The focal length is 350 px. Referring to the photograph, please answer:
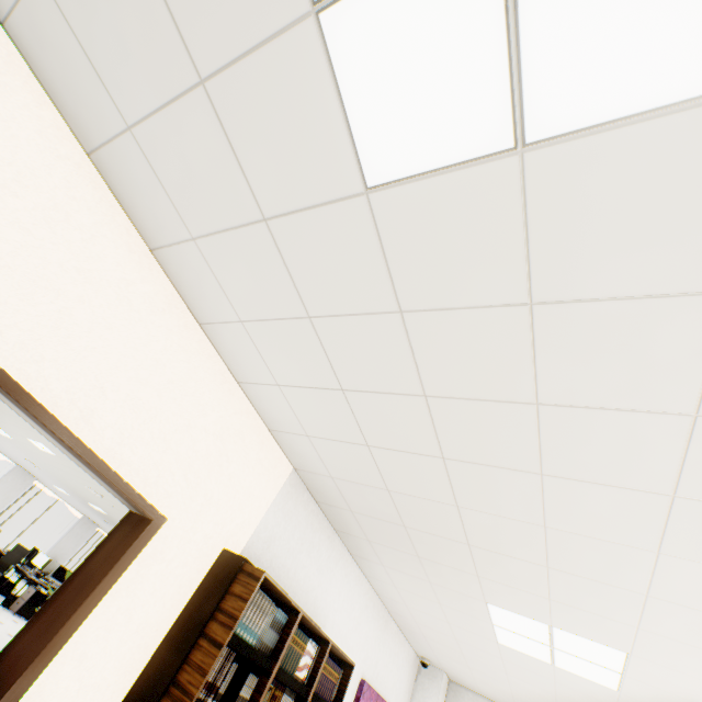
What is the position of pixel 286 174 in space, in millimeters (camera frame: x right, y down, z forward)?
(-245, -673, 1341)

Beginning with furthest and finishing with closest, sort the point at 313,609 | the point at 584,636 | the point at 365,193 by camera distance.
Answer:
the point at 313,609 > the point at 584,636 > the point at 365,193

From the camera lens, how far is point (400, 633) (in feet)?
16.4

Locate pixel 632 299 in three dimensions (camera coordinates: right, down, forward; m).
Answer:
(0.89, -0.16, 1.11)

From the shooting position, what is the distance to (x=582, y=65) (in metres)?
0.84

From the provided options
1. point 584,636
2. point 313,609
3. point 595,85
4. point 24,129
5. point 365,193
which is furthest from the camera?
point 313,609

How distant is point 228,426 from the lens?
246 cm

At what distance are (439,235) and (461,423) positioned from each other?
0.99 meters

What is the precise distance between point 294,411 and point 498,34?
2112mm

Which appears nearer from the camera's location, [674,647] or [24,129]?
[24,129]

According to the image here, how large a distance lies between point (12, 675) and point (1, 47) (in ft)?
8.76

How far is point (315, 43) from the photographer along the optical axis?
1.04m

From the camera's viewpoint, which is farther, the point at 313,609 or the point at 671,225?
the point at 313,609

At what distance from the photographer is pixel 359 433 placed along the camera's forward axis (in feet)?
7.40

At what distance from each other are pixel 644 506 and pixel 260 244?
2143mm

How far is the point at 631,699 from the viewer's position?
121 inches

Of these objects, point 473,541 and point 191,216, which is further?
point 473,541

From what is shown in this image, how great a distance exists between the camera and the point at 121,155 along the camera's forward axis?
1633 mm

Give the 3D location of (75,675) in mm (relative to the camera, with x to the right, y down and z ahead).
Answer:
(-1330, 1563, 1692)

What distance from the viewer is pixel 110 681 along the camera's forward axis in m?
1.82

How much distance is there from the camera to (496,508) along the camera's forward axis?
2.13 m

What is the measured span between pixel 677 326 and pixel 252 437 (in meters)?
2.45

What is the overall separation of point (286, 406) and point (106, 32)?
6.49ft
